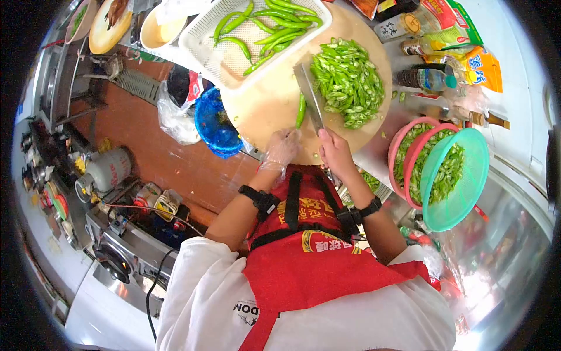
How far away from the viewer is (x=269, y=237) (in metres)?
0.39

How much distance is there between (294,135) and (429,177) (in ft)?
1.08

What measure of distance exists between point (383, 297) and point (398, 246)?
0.16 m

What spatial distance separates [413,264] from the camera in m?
0.22

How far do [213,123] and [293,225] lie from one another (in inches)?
33.15

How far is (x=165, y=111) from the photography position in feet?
3.16

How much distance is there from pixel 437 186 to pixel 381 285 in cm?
34.1

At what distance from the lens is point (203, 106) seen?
0.92m

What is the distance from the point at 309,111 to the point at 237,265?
0.38 meters

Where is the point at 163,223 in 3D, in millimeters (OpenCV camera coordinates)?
(-1077, 460, 1274)

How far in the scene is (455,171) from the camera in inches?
13.50

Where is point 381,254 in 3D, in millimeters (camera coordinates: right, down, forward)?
(207, 178, 319)

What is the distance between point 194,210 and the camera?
60.50 inches

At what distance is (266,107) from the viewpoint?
435 mm

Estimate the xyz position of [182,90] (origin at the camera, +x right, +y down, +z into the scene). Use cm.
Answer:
(-62.1, -48.5, 87.0)

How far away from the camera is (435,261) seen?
522 mm

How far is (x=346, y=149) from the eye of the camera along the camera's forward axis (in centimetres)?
37.4
